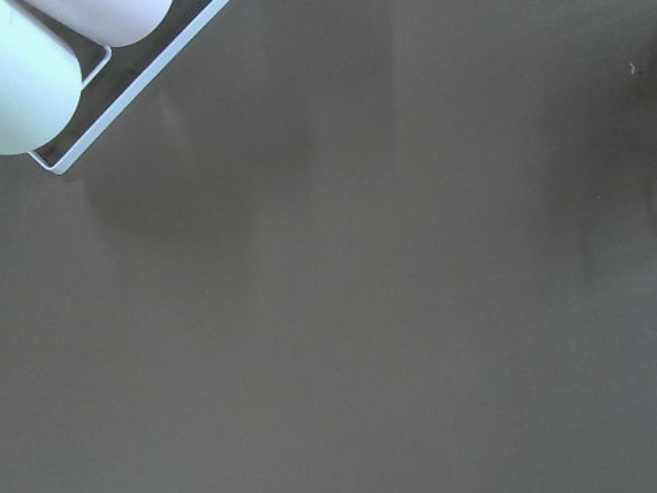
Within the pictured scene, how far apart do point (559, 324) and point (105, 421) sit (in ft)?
0.963

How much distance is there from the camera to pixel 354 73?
41.5 cm

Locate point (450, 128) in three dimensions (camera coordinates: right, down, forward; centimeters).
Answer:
(7.9, -7.7, 41.0)

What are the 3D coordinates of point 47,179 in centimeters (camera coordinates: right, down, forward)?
(-18.7, -4.5, 41.1)

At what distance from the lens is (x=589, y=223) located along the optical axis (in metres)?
0.402

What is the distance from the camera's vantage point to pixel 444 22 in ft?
1.370

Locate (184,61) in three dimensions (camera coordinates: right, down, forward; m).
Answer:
(-0.096, -0.124, 0.418)

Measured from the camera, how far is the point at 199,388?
1.295 feet

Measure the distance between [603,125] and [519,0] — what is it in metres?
0.100

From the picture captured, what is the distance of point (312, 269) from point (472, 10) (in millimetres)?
202

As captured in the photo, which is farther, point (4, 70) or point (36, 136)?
point (36, 136)

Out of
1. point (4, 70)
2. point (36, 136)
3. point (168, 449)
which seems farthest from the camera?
point (168, 449)

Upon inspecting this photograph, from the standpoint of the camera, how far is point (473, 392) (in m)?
0.392

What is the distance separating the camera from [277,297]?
400 mm

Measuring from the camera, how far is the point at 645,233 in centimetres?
40.1

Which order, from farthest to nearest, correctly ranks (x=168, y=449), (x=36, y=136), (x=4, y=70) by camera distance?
(x=168, y=449), (x=36, y=136), (x=4, y=70)

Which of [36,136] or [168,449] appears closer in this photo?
[36,136]

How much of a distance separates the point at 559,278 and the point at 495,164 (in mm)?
83

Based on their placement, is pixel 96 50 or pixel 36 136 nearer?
pixel 36 136

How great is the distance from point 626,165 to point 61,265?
0.371 meters

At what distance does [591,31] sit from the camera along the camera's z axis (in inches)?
16.34

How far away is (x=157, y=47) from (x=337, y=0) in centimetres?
12.5

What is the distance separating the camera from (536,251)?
400mm
